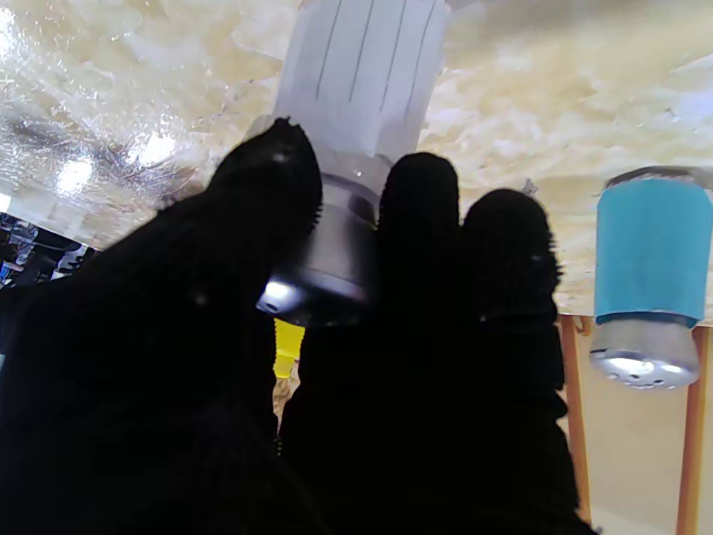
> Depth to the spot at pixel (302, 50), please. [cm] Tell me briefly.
Seen from the camera, the spot at pixel (302, 50) lies at a depth of 12.7 centimeters.
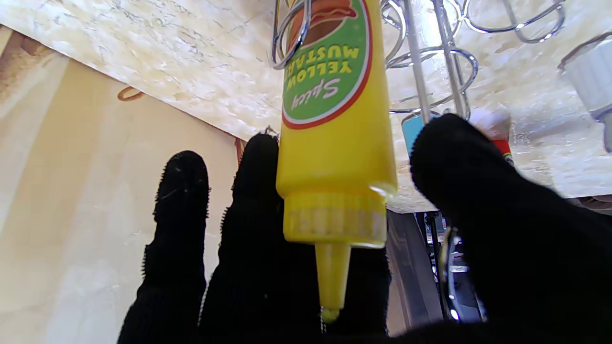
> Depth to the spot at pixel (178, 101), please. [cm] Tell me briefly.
Seen from the camera, the spot at pixel (178, 101) lies at a depth of 31.0 centimeters.
